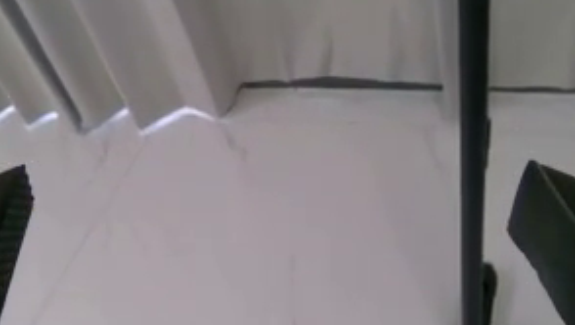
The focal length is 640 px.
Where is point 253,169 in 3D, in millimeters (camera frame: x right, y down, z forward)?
(-78, 17, 1392)

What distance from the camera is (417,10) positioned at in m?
1.302

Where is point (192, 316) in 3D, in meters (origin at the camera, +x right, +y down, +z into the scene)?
(-0.179, 0.288, 1.161)

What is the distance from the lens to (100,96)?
158.6cm

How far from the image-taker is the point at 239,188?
1.359m

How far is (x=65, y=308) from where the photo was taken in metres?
1.232

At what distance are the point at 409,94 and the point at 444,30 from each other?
0.716ft

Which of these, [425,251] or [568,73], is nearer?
[425,251]

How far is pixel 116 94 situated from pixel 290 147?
0.499 m

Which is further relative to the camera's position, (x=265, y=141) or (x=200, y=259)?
(x=265, y=141)

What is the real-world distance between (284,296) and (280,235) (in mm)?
141

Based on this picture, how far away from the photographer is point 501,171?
1.250 meters

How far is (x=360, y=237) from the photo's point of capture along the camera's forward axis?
1207 millimetres

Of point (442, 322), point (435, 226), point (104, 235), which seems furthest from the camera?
point (104, 235)

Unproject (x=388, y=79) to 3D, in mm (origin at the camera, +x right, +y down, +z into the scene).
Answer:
(220, -183, 1463)

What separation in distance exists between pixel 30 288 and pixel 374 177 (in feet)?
2.476

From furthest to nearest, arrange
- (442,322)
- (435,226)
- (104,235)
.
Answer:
(104,235), (435,226), (442,322)

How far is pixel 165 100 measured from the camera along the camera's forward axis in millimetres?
1553

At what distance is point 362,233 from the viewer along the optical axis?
121.3 centimetres

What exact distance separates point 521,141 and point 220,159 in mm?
623

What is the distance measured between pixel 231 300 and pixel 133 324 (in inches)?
7.69

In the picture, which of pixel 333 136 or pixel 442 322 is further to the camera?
pixel 333 136

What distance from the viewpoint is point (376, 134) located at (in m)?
1.386
